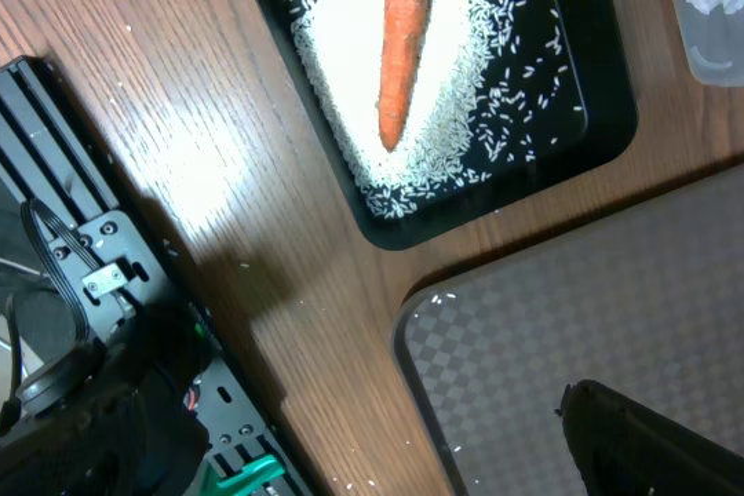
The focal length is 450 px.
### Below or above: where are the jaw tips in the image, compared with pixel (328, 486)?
The jaw tips appear above pixel (328, 486) in the image.

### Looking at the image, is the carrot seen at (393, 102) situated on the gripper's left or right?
Right.

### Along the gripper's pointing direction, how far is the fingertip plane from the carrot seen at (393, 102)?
It's 22.6 centimeters.

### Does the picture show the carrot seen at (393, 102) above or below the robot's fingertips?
The carrot seen at (393, 102) appears above the robot's fingertips in the picture.

